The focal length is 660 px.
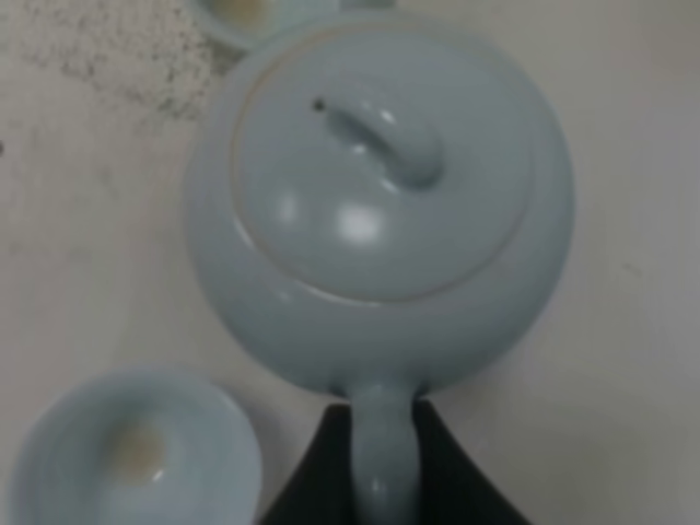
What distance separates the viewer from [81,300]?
194mm

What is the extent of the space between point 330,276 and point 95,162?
11.2cm

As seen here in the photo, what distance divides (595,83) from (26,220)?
0.700 feet

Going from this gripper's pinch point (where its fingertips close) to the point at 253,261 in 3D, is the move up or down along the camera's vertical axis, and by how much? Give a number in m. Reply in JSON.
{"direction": "up", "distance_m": 0.030}

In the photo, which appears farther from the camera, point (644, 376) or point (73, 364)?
point (644, 376)

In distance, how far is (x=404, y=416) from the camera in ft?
0.332

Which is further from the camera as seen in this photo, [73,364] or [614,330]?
[614,330]

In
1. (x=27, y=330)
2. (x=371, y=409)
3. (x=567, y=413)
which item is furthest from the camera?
(x=567, y=413)

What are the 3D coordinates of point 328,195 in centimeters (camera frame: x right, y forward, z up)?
(-0.4, 12.0, 1.2)

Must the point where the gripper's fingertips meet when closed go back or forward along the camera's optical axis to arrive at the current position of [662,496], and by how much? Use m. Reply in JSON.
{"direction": "back", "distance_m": 0.031}

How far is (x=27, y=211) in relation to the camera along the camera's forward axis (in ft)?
0.623

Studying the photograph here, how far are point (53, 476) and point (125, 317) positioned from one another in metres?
0.051

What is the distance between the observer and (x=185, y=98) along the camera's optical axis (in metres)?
0.207

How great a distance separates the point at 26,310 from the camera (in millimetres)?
189

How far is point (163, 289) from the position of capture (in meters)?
0.203

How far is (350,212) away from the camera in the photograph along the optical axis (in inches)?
4.68

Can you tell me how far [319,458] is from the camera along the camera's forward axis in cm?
9.3

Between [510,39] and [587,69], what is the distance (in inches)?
1.47

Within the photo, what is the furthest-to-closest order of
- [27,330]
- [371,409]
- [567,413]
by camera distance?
[567,413] → [27,330] → [371,409]

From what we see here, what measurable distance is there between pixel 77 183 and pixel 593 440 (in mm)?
155

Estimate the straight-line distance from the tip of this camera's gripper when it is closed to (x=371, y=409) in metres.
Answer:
0.019

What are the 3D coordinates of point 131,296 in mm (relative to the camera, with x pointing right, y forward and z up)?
(-66, 199, -10)

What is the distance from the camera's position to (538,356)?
0.830 feet

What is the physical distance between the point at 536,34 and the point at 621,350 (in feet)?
0.422

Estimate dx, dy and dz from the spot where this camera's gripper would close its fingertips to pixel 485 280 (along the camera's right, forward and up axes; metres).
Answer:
(0.022, 0.001, 0.027)

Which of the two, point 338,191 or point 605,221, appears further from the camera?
point 605,221

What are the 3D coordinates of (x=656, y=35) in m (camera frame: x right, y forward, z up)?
(0.128, 0.282, 0.096)
